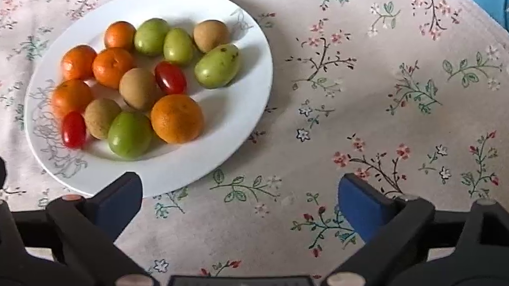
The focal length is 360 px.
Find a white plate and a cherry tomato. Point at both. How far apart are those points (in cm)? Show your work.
White plate: pixel (232, 110), depth ≈ 25.5 cm
Cherry tomato: pixel (171, 79), depth ≈ 26.3 cm
Gap in the image plane ≈ 5.1 cm
Depth gap = 26.3 - 25.5 = 0.8 cm
Total distance = √(gap in the image plane² + depth gap²) = √(5.1² + 0.8²) = 5.2 cm
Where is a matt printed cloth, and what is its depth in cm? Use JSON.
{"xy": [398, 86], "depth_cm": 26.0}
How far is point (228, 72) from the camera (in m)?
0.260
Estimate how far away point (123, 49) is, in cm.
27.3
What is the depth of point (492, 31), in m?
0.190
